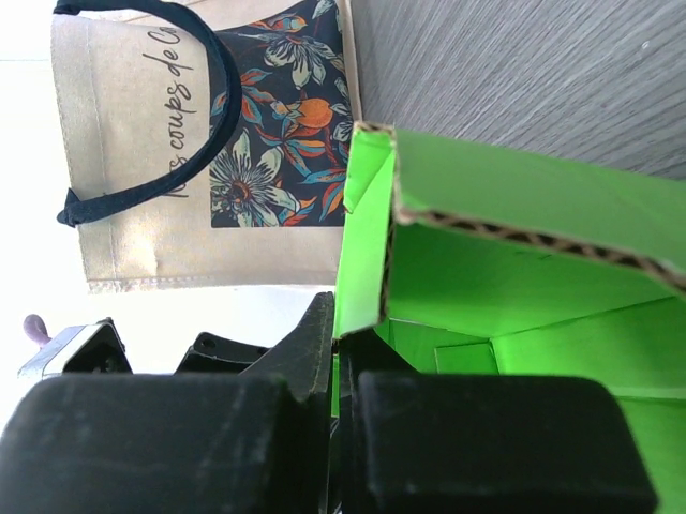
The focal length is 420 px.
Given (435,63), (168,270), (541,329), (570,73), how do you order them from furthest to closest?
(168,270) → (435,63) → (541,329) → (570,73)

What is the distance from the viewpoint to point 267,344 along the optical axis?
2.523 feet

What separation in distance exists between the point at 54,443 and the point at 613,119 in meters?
0.139

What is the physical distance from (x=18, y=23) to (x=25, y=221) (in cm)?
30.5

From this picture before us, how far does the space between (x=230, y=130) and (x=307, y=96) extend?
86 mm

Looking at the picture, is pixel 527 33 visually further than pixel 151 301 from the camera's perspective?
No

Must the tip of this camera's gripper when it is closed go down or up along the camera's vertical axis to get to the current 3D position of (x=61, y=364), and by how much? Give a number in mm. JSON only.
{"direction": "down", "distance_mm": 31}

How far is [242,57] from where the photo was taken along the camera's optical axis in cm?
32.8

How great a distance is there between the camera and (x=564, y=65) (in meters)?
0.132

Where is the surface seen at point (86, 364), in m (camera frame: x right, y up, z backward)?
(-0.125, -0.052, -0.202)

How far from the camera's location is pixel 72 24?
0.288 meters

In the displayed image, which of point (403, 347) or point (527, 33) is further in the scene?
point (403, 347)

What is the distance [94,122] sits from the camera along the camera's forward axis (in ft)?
0.948

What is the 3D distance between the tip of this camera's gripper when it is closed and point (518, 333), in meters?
0.079

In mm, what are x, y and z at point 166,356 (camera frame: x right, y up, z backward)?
(-314, -176, -737)

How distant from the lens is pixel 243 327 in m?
0.764

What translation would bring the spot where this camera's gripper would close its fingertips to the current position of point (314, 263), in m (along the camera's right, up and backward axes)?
(-0.025, 0.011, -0.240)

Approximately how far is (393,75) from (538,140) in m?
0.176

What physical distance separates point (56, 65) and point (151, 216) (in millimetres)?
120

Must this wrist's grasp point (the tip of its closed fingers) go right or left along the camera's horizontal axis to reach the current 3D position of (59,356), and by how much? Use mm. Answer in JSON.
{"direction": "left", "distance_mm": 130}

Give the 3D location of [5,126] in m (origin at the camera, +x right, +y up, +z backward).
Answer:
(-0.575, 0.220, -0.705)

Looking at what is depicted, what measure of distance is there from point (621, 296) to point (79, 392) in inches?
4.98

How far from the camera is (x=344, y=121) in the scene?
0.377 meters

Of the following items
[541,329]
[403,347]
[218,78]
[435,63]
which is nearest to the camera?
[541,329]

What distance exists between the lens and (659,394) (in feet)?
0.356

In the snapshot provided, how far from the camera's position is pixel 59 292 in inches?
27.76

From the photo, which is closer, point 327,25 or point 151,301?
point 327,25
